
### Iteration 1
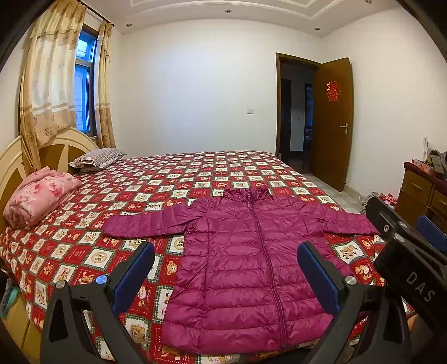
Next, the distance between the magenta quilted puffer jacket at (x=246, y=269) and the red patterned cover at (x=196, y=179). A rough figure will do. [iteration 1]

0.58 meters


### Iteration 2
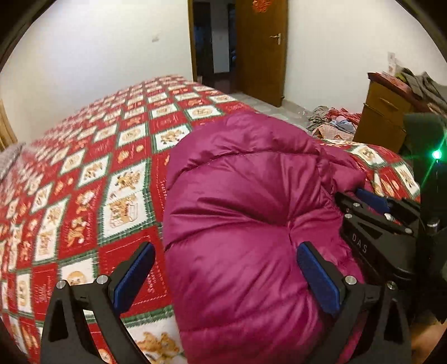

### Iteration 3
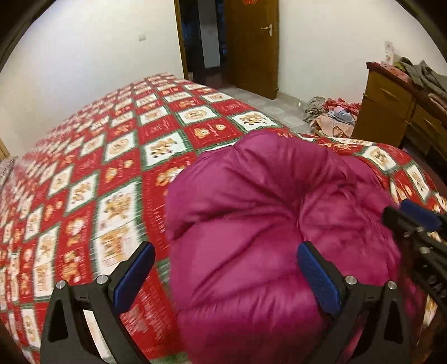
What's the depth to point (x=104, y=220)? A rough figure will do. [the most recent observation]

0.17 meters

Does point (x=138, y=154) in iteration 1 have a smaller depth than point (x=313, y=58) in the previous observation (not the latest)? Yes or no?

No

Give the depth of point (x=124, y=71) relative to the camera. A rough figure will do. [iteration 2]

1.16 meters

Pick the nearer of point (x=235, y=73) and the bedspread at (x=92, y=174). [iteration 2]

The bedspread at (x=92, y=174)

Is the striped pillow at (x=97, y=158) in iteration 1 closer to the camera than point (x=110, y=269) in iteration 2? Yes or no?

No

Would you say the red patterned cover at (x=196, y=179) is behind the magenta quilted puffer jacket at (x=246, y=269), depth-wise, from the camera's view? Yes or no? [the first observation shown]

Yes

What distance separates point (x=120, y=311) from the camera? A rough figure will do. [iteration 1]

0.06 meters

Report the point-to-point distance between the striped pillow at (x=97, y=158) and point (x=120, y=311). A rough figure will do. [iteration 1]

1.40 meters

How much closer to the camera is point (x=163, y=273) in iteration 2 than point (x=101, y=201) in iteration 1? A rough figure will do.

0.46 meters

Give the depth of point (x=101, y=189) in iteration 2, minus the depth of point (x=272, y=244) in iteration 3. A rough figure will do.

0.10 meters

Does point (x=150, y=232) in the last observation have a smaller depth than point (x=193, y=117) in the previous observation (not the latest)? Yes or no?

Yes

